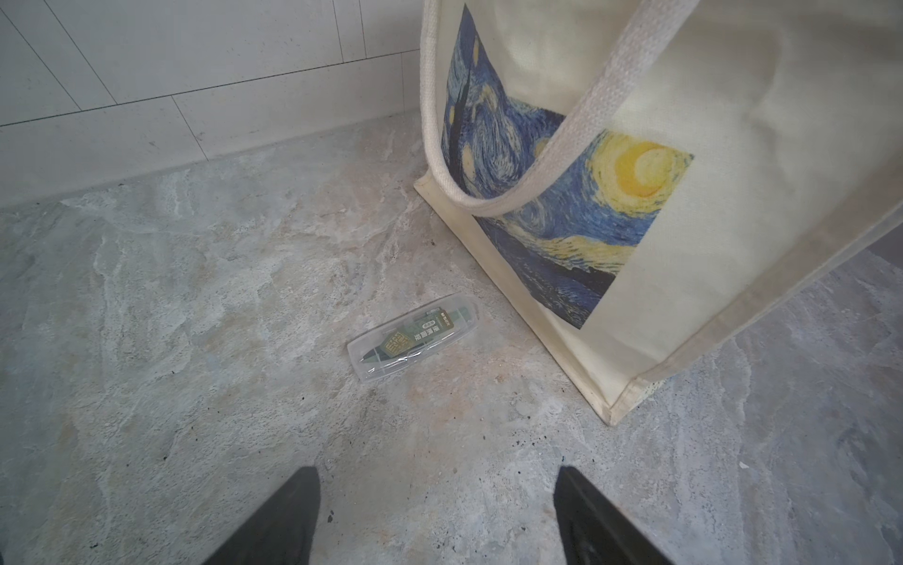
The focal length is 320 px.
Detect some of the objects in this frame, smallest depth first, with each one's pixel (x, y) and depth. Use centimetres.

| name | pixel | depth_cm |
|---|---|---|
| beige canvas tote bag | [643, 181] | 16.0 |
| clear plastic case | [385, 350] | 28.6 |

